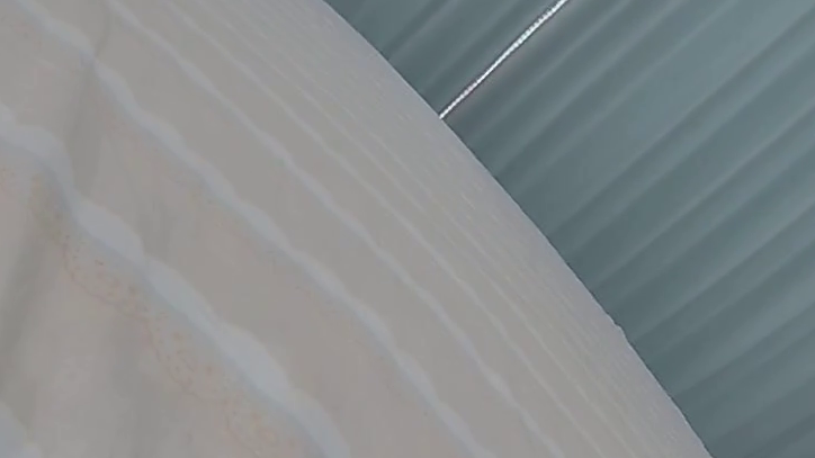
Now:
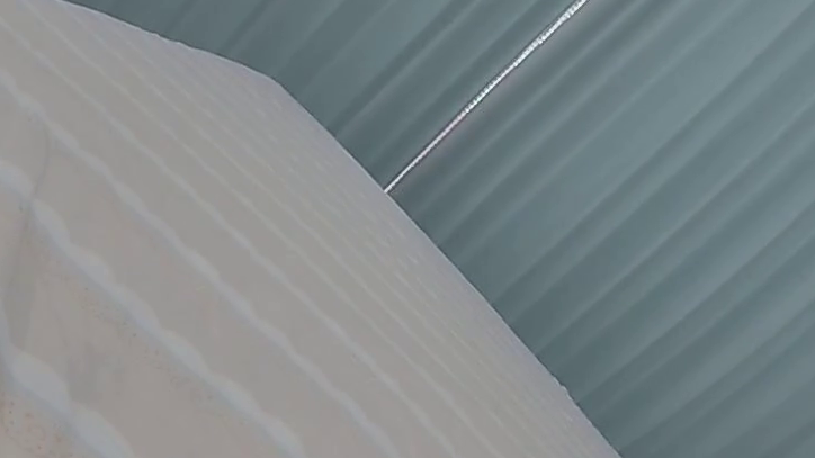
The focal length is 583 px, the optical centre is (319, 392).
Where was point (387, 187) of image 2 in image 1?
[442, 113]
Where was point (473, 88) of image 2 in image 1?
[530, 15]
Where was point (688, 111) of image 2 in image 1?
[753, 48]
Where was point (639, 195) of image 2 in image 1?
[701, 133]
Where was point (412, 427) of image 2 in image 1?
[492, 335]
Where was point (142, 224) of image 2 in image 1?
[211, 99]
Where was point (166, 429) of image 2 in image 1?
[250, 297]
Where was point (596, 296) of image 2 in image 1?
[652, 236]
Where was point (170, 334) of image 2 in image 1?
[248, 205]
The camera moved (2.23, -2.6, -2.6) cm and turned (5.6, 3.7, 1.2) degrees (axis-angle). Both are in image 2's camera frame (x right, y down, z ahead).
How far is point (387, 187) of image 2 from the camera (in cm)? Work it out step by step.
Same point in image 1: (442, 113)
Lens distortion: too large to triangulate
Depth by eye ≈ 146.9 cm
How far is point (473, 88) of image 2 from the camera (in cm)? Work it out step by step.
Same point in image 1: (530, 15)
Lens distortion: too large to triangulate
Depth by eye ≈ 135.0 cm
